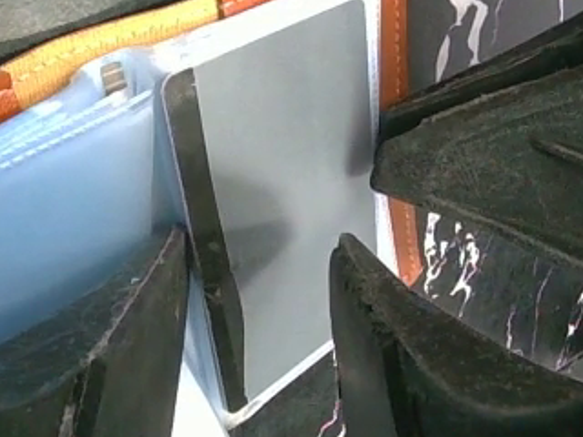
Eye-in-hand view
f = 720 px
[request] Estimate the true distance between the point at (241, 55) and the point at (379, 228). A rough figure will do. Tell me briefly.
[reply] Looks like 7 cm.
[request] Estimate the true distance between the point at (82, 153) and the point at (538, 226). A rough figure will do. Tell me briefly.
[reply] Looks like 10 cm.
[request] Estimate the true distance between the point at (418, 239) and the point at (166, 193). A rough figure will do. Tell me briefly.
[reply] Looks like 10 cm.
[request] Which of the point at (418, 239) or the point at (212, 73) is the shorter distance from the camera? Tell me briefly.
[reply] Going with the point at (212, 73).
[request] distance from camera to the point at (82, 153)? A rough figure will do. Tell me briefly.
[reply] Approximately 12 cm.
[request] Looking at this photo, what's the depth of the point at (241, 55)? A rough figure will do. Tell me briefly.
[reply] Roughly 14 cm.
